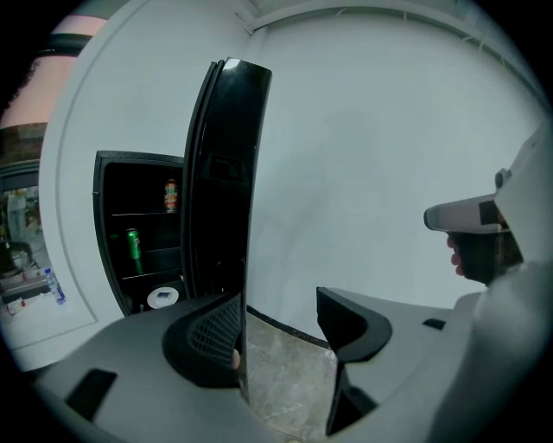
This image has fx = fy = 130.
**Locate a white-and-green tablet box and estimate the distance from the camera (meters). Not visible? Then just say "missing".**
missing

**dist the spot at pixel [170, 143] to the red can seen at [172, 196] in meters? Not visible? Then just say "missing".**
0.391m

